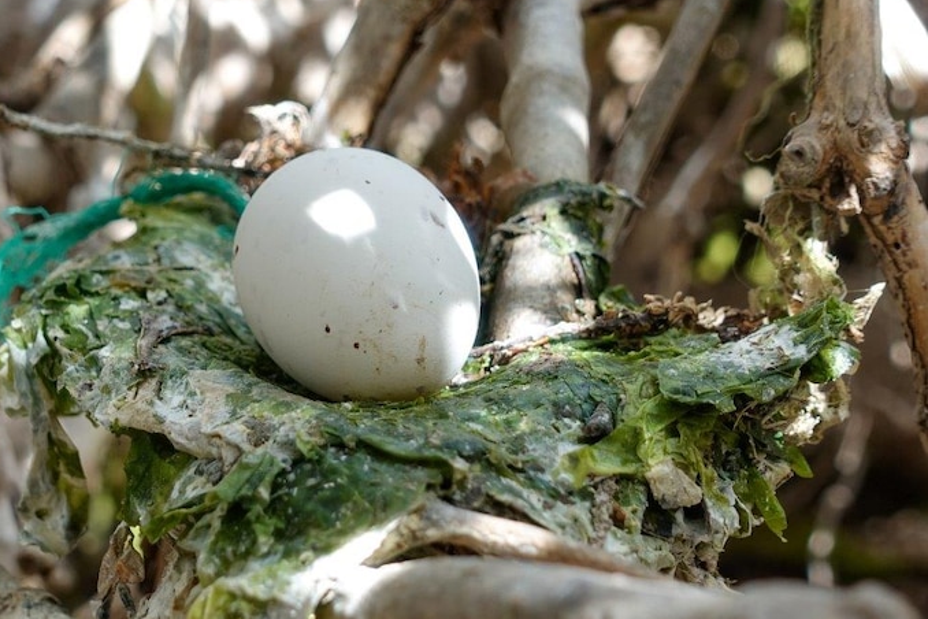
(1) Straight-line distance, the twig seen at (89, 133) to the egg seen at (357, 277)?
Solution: Approx. 0.067 m.
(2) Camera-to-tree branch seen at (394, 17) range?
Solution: Approx. 0.329 m.
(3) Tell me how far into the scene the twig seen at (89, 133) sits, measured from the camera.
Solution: Approx. 0.309 m.
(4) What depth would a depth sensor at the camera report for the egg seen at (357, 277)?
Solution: Approx. 0.262 m.
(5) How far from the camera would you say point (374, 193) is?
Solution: Approx. 0.268 m.
